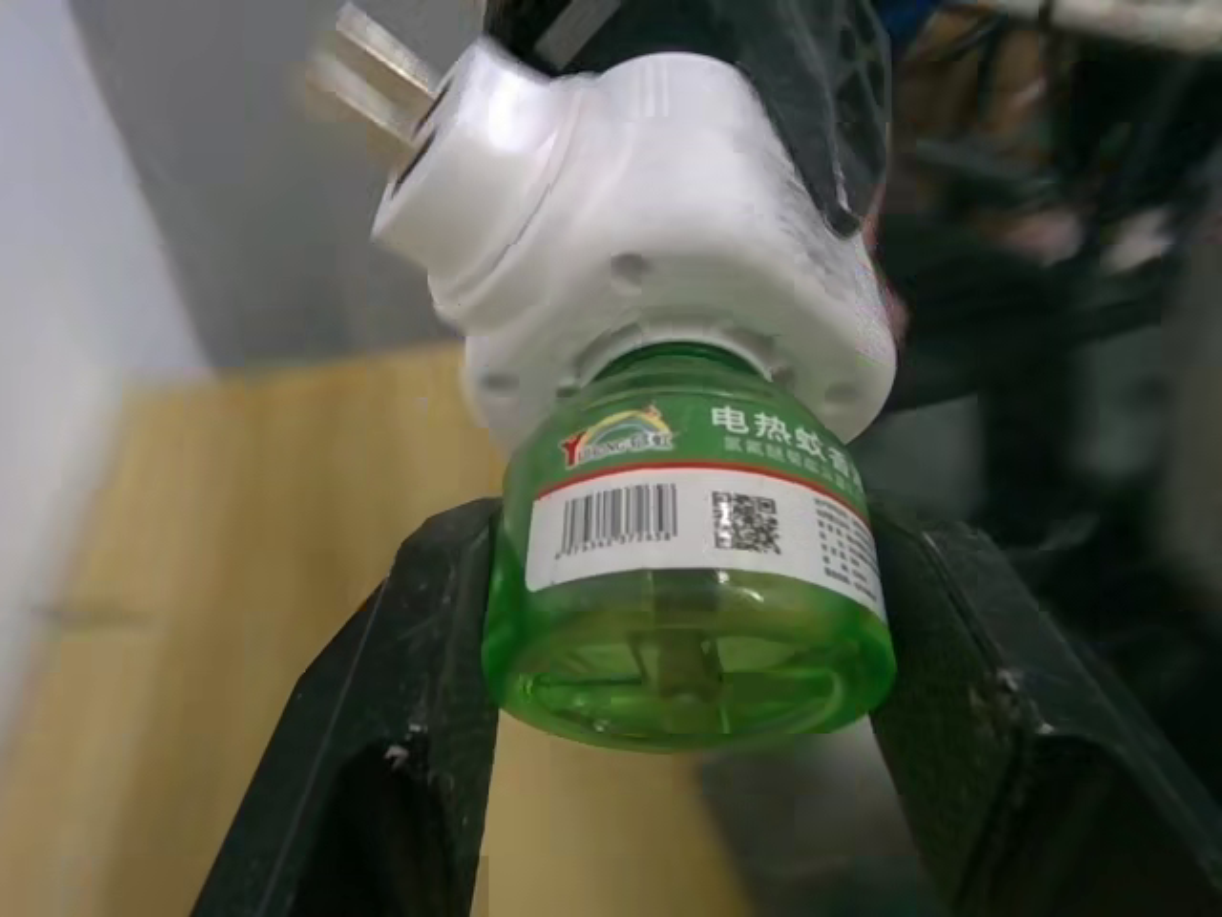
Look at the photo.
> How wide do my fingers need to spread to hold the green liquid bottle (metres)?
0.037 m
